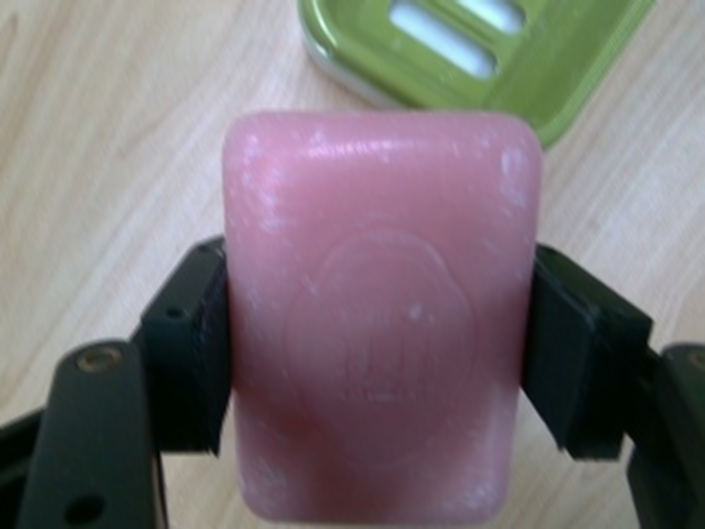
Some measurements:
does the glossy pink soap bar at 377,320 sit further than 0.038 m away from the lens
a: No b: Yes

b

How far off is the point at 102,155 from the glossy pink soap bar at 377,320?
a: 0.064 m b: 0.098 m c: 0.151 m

c

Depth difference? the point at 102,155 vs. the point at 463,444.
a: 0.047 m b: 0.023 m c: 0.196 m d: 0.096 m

d

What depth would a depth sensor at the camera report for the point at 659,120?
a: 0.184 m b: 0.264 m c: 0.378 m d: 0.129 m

a

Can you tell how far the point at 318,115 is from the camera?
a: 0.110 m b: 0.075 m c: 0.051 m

b

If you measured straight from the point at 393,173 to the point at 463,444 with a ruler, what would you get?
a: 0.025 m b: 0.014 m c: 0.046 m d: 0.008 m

c

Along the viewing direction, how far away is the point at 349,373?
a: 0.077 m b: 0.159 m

a

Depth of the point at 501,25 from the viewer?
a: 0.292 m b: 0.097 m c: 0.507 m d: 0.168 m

d

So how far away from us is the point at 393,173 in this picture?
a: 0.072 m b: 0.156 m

a

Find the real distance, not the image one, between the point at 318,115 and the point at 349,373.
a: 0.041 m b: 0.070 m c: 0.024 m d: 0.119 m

a

